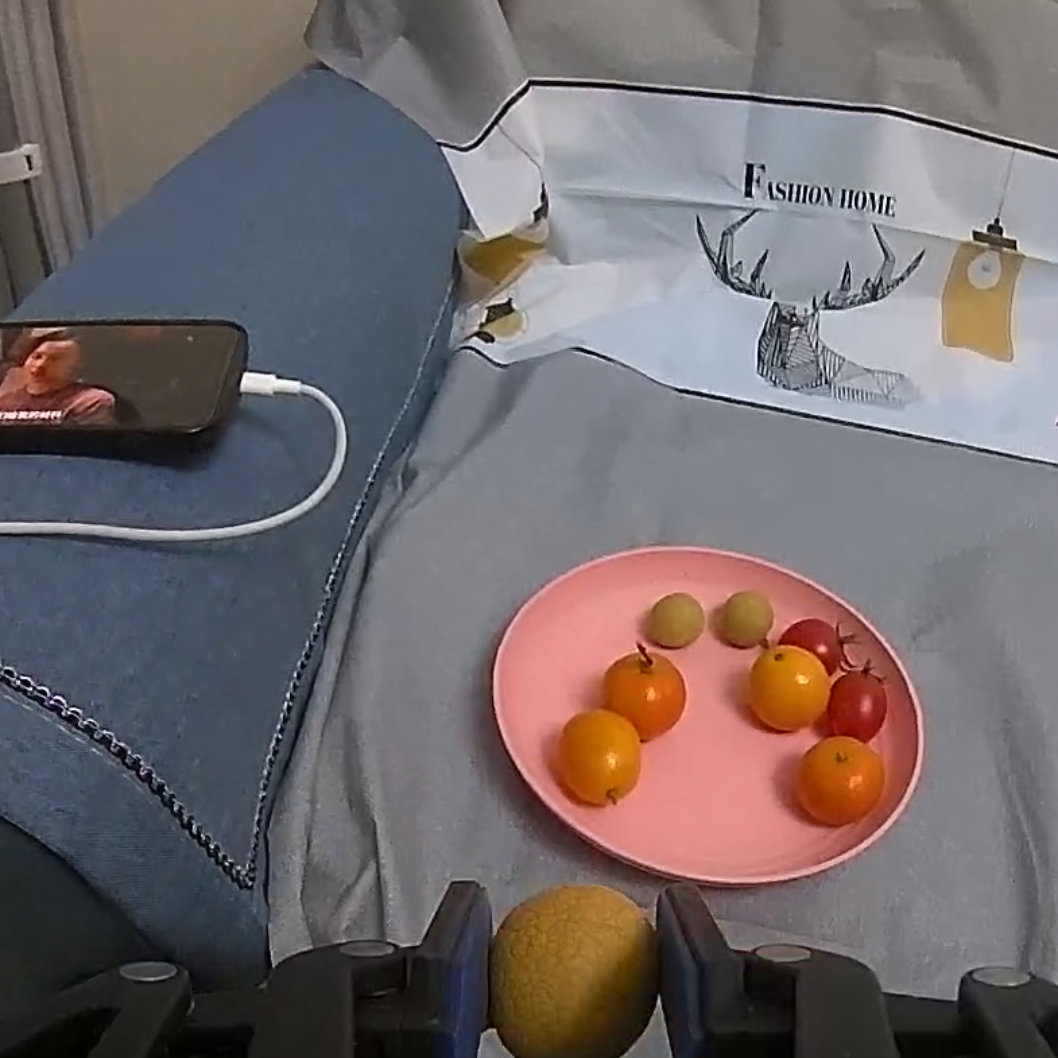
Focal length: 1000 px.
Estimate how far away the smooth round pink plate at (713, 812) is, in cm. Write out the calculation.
Real size ~ 19.7 cm
Opposite edges: (496, 716), (919, 716)
Size in pixels = 919 - 496 = 423 px
Depth = focal length * real size / size in pixels = 1000 * 19.7 / 423 = 46.6 cm
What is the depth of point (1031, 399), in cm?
69.3
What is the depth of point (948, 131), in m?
0.655
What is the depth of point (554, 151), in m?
0.691
